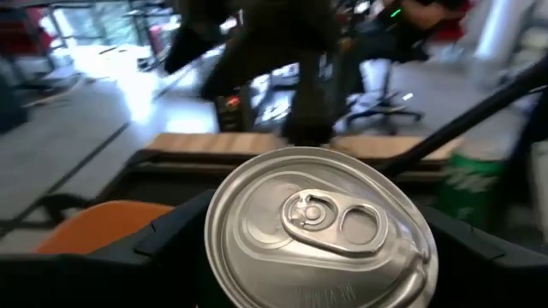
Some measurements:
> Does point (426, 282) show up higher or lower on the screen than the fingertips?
In the picture, point (426, 282) appears lower than the fingertips.
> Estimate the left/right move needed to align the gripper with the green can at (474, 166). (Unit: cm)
The lateral shift required before the jaws line up with the green can at (474, 166) is 26.2 centimeters to the right.
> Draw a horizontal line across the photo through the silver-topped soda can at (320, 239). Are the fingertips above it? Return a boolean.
True.
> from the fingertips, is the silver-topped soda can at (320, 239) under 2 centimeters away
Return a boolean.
False
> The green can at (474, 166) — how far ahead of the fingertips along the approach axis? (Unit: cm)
Along the gripper's pointing direction, the green can at (474, 166) lies ahead of the fingertips by 25.4 centimeters.
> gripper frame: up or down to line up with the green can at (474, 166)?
In the gripper's own frame, the vertical direction toward the green can at (474, 166) is down.
